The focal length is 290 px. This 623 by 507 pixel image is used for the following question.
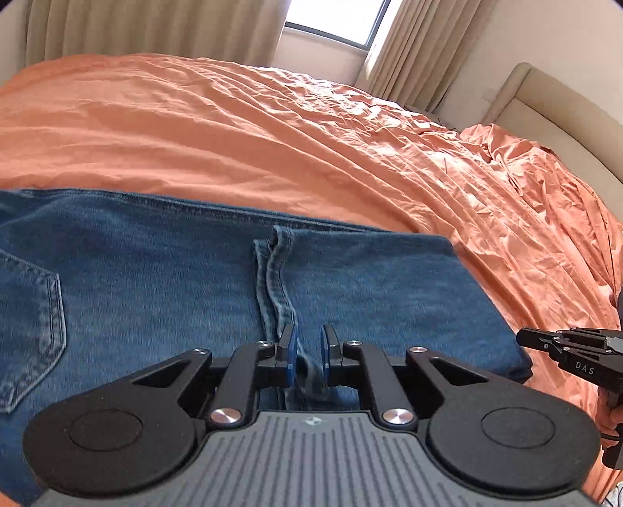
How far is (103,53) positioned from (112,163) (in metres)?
1.28

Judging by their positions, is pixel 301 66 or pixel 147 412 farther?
pixel 301 66

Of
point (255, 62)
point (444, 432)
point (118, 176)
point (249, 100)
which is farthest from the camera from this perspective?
point (255, 62)

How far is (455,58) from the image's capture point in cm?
147.2

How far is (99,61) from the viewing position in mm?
535

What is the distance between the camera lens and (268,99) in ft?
1.89

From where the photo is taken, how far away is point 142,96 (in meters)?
0.42

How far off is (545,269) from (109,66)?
1.16 metres

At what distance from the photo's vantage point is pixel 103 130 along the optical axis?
0.31 metres

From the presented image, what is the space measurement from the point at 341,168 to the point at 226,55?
1.19 meters

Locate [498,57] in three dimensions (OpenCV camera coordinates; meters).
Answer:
(1.151, -1.222, 1.234)

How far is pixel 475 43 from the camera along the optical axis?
1.36 m

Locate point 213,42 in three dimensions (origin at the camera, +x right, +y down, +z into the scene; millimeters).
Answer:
(-463, -1007, 1080)

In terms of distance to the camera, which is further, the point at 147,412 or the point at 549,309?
the point at 549,309

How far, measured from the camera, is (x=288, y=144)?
1.485 feet

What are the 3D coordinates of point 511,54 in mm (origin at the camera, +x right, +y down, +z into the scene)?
(1197, -1207, 1146)

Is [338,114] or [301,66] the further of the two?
[301,66]

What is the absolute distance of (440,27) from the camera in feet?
4.10

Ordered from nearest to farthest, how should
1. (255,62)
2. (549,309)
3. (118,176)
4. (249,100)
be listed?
(118,176), (549,309), (249,100), (255,62)

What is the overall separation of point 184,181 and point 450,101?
2.00 metres

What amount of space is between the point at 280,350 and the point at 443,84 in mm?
2129

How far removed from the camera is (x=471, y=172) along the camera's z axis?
29.20 inches

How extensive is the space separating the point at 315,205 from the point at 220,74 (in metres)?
0.58
